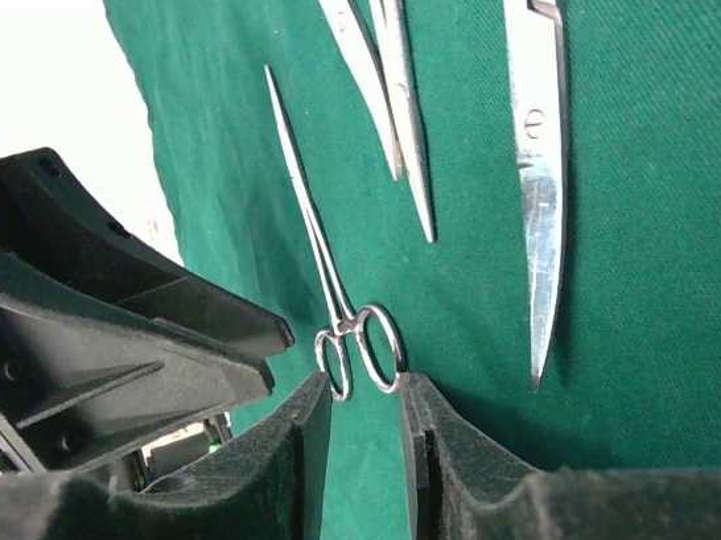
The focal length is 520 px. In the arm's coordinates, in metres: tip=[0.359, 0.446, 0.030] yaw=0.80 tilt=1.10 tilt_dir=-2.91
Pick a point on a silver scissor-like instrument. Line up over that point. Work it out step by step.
Silver scissor-like instrument: at (383, 79)
Spot straight below the gripper: (399, 370)
Offset right in the image ≈ -0.002 m
Offset up in the image ≈ 0.079 m
Image right, in the arm's axes = (cos(yaw), sin(yaw)) = (cos(0.80), sin(0.80)) = (0.697, 0.717)
Image up, in the arm's axes = (-sin(yaw), cos(yaw)) = (-0.717, 0.697)
Move = offset right * image right + offset up * image up = -0.002 * (0.697, 0.717) + 0.079 * (-0.717, 0.697) = (-0.058, 0.054) m
New position = tip + move = (0.359, 0.446) + (-0.058, 0.054) = (0.301, 0.500) m
Distance to move = sqrt((-0.058)^2 + 0.054^2) = 0.079 m
Lined up before the move (within 0.02 m)? 0.079 >= 0.02, so no
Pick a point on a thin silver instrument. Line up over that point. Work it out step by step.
Thin silver instrument: at (345, 321)
Spot straight below the gripper: (399, 370)
Offset right in the image ≈ -0.031 m
Offset up in the image ≈ 0.005 m
Image right, in the arm's axes = (cos(yaw), sin(yaw)) = (cos(0.80), sin(0.80)) = (0.697, 0.717)
Image up, in the arm's axes = (-sin(yaw), cos(yaw)) = (-0.717, 0.697)
Move = offset right * image right + offset up * image up = -0.031 * (0.697, 0.717) + 0.005 * (-0.717, 0.697) = (-0.025, -0.019) m
New position = tip + move = (0.359, 0.446) + (-0.025, -0.019) = (0.334, 0.427) m
Distance to move = sqrt((-0.025)^2 + (-0.019)^2) = 0.031 m
Lined up before the move (within 0.02 m)? 0.031 >= 0.02, so no
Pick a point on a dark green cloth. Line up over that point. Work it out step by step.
Dark green cloth: at (680, 367)
Spot straight below the gripper: (399, 370)
Offset right in the image ≈ 0.080 m
Offset up in the image ≈ 0.036 m
Image right, in the arm's axes = (cos(yaw), sin(yaw)) = (cos(0.80), sin(0.80)) = (0.697, 0.717)
Image up, in the arm's axes = (-sin(yaw), cos(yaw)) = (-0.717, 0.697)
Move = offset right * image right + offset up * image up = 0.080 * (0.697, 0.717) + 0.036 * (-0.717, 0.697) = (0.030, 0.082) m
New position = tip + move = (0.359, 0.446) + (0.030, 0.082) = (0.389, 0.528) m
Distance to move = sqrt(0.030^2 + 0.082^2) = 0.087 m
Lined up before the move (within 0.02 m)? 0.087 >= 0.02, so no
